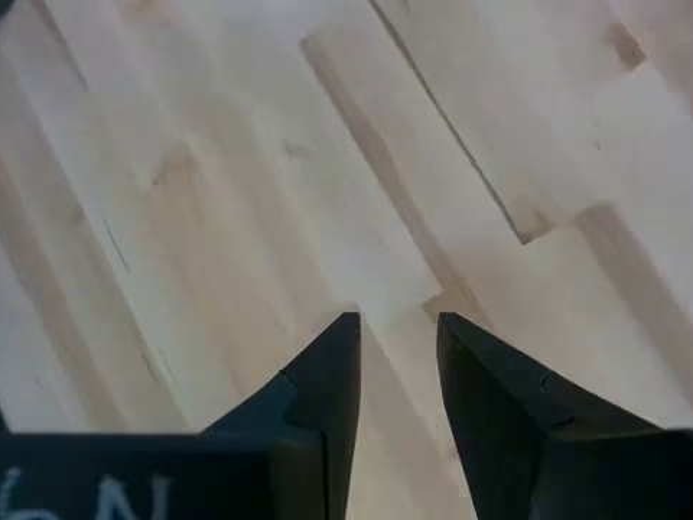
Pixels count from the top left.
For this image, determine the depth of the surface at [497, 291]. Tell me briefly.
Close to 0.227 metres.
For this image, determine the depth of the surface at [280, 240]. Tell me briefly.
Close to 0.265 metres.
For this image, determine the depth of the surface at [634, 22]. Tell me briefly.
Close to 0.203 metres.
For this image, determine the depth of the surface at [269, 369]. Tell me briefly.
Close to 0.270 metres.
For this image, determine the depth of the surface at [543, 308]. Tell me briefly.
Close to 0.220 metres.
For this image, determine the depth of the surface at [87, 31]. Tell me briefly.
Close to 0.306 metres.
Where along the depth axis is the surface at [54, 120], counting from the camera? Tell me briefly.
0.318 metres.
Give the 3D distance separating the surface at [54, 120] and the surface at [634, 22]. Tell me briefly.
0.342 metres or so.
